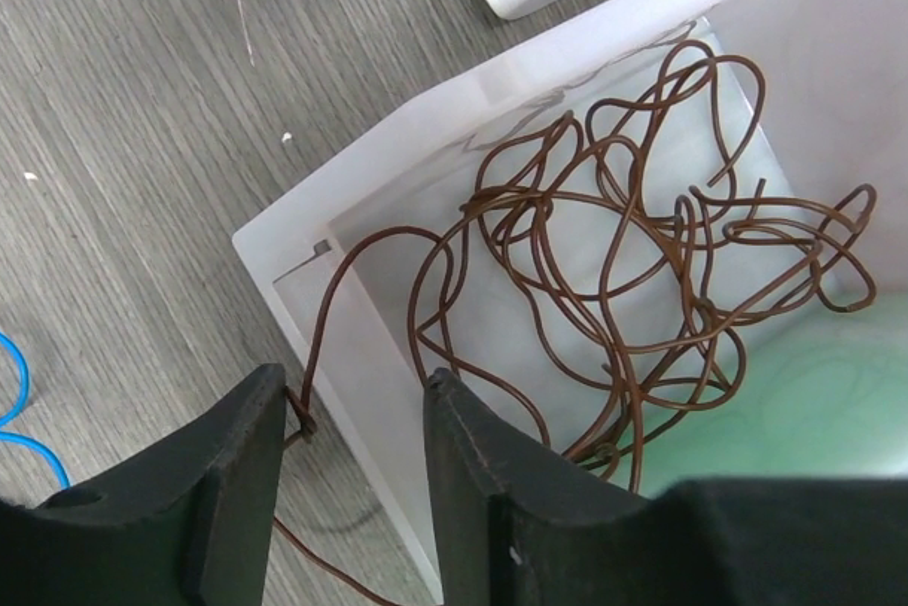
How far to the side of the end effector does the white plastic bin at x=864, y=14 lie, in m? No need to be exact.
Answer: right 0.13
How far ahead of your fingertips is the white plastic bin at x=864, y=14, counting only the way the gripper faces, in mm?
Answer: 80
